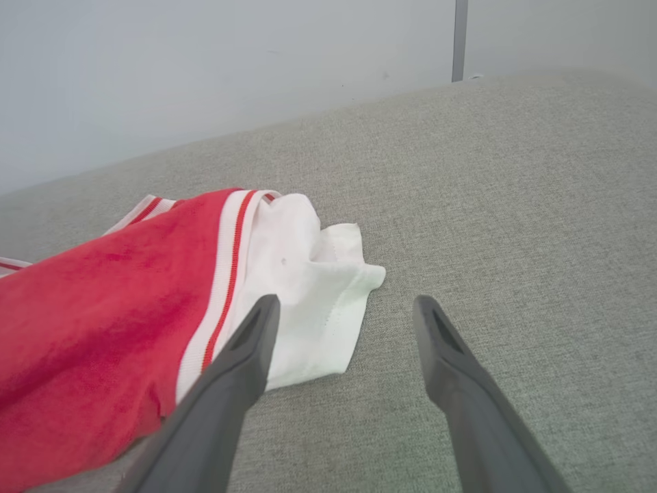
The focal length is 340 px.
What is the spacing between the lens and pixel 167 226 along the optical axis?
18.1cm

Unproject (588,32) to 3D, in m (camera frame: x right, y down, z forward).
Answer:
(0.419, -0.346, 0.521)

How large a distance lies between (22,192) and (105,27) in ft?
0.728

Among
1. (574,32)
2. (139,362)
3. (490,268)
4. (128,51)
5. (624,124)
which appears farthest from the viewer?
(574,32)

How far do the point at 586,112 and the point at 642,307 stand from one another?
0.614 feet

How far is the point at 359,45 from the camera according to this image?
0.458 m

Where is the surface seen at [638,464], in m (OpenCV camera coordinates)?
(0.114, 0.080, 0.117)

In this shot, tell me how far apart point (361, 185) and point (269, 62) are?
1.051ft

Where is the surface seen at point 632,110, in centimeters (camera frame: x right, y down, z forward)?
(24.3, -10.9, 25.8)

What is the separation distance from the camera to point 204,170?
304mm

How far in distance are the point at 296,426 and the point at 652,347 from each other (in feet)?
0.520

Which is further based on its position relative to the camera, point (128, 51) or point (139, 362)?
point (128, 51)

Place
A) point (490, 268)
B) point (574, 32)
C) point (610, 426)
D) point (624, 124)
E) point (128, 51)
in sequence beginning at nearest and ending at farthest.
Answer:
point (610, 426)
point (490, 268)
point (624, 124)
point (128, 51)
point (574, 32)

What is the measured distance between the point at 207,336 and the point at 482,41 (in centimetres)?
59.6

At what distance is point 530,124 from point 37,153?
659 millimetres

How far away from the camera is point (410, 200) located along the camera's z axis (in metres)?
0.224

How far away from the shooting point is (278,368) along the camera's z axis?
149mm

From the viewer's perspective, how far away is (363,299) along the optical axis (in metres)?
0.176

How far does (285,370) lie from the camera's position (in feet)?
0.492

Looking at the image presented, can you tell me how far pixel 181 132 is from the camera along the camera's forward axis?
1.714ft

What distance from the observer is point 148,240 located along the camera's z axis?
17.7 centimetres

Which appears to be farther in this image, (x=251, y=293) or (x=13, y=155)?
(x=13, y=155)

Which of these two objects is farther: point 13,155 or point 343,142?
point 13,155
